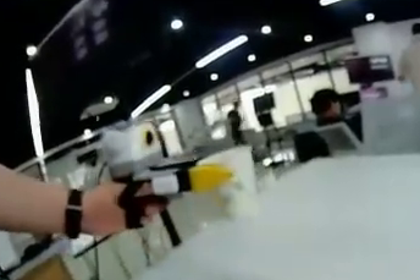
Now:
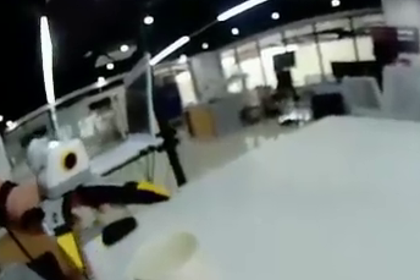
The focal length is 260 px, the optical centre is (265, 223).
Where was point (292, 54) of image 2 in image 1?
[271, 95]
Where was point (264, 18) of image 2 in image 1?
[241, 62]
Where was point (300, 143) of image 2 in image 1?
[289, 190]
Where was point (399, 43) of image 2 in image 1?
[374, 72]
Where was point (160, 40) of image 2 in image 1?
[142, 91]
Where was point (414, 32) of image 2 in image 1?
[387, 59]
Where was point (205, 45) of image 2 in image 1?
[186, 93]
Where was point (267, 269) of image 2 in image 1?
out of view
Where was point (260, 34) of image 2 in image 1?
[239, 78]
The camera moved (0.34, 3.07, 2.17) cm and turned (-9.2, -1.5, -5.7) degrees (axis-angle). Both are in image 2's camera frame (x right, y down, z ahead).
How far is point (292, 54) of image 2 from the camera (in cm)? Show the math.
Match in image 1: (271, 95)
Lens distortion: too large to triangulate
Depth ≈ 407.9 cm
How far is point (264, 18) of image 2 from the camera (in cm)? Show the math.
Match in image 1: (241, 62)
Lens distortion: too large to triangulate
Depth ≈ 449.5 cm
